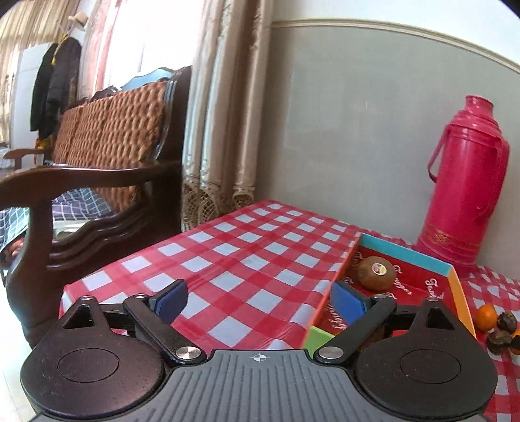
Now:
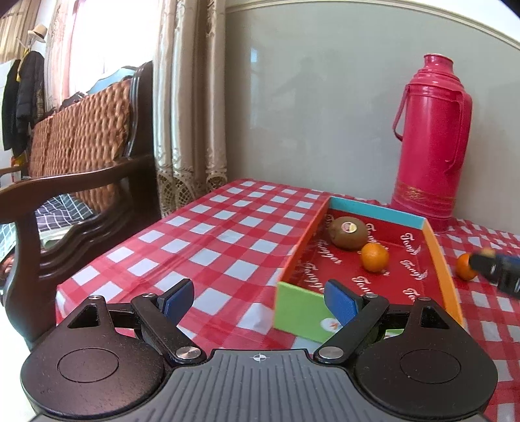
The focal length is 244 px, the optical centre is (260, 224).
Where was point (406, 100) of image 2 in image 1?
[444, 141]
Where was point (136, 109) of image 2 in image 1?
[169, 113]
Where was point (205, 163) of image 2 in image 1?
[234, 179]
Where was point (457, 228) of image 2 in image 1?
[478, 275]
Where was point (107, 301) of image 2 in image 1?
hidden
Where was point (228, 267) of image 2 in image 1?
[250, 296]
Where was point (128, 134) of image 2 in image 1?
[158, 137]
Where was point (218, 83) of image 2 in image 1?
[256, 99]
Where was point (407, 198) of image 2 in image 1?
[434, 241]
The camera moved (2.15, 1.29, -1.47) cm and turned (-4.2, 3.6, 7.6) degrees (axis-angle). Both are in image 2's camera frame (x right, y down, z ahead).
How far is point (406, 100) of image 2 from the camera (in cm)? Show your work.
In image 1: (444, 141)
Lens distortion: too large to triangulate
Depth ≈ 38.6 cm
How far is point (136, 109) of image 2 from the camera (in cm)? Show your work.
In image 1: (169, 113)
Lens distortion: too large to triangulate
Depth ≈ 63.6 cm
